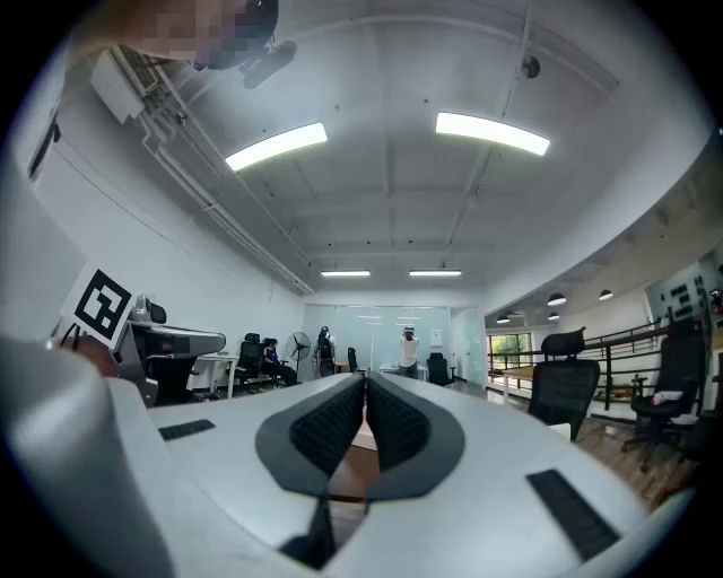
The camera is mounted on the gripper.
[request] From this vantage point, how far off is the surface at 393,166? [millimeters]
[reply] 2418mm
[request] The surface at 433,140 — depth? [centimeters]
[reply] 189.4cm
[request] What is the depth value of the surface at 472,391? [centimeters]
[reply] 356.9cm
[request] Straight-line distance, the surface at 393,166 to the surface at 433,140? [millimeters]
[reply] 743mm
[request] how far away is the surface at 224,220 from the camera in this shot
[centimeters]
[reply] 225.4cm
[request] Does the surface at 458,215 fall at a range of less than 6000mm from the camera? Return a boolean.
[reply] true
